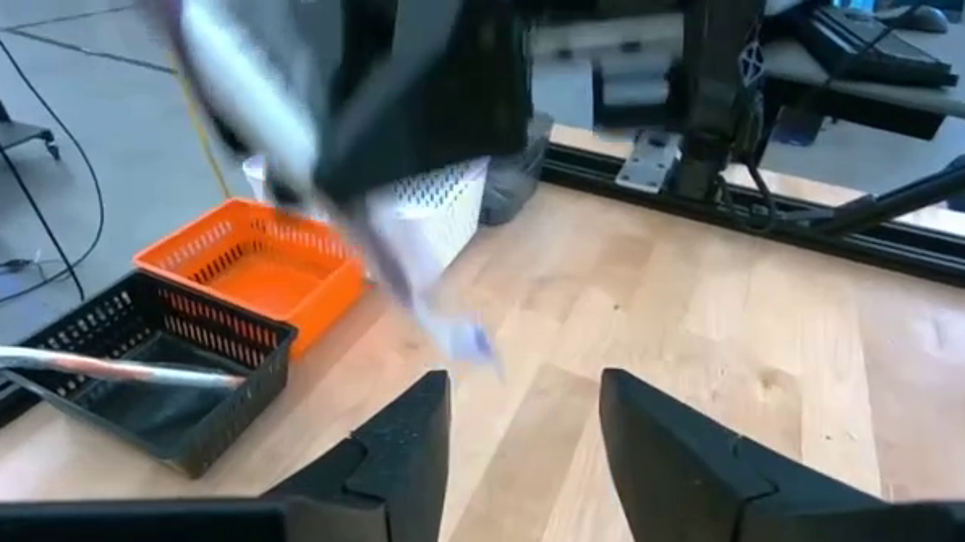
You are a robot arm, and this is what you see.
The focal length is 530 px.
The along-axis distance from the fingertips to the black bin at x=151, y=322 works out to 27.8 centimetres.
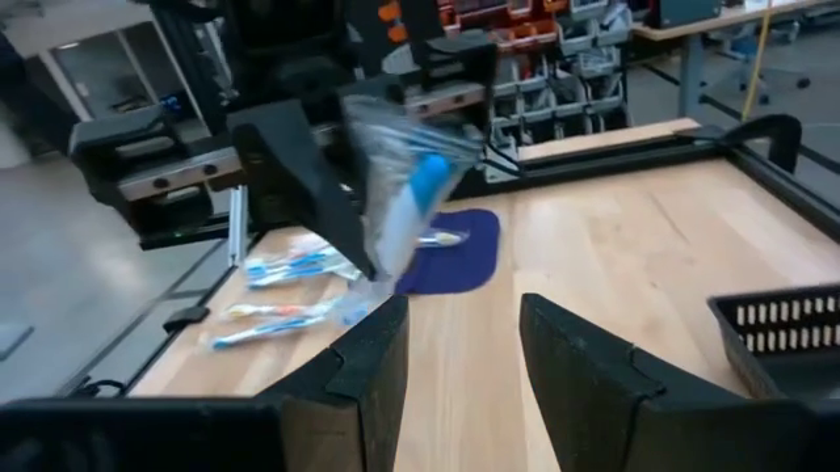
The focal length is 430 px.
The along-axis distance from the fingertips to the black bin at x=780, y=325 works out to 16.5 centimetres.
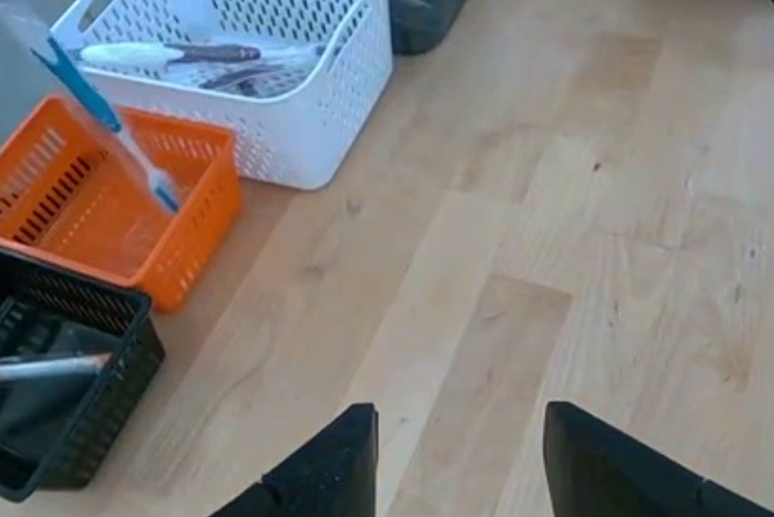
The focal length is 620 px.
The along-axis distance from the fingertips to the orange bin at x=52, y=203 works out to 31.7 centimetres.
